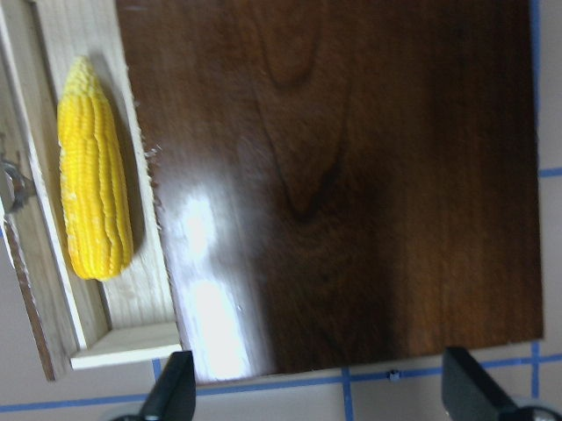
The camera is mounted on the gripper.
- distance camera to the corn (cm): 31.8
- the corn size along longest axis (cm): 18.1
